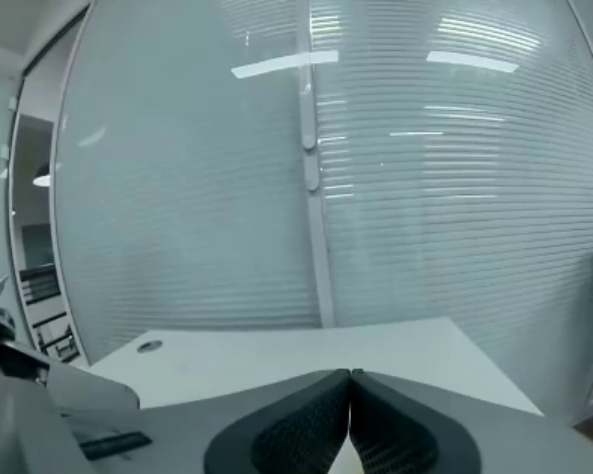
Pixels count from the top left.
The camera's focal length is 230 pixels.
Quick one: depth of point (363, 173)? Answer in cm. 49.7 cm
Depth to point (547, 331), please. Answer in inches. 15.3 in
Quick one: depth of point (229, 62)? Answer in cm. 55.3 cm
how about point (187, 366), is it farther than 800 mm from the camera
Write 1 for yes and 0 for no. 0
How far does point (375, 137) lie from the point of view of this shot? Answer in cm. 48.4 cm
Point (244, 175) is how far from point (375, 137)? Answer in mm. 325 mm
